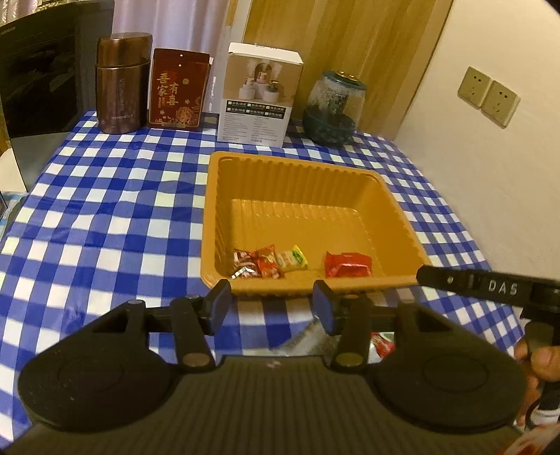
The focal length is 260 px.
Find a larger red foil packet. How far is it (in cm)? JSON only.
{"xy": [347, 264], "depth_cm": 30.3}
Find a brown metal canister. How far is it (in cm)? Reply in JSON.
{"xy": [121, 98], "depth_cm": 38.4}
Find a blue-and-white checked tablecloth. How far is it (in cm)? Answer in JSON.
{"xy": [105, 217], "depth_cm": 29.4}
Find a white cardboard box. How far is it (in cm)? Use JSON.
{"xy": [259, 96], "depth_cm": 43.2}
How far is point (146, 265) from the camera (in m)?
0.269
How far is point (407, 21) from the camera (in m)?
0.450
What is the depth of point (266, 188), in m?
0.384
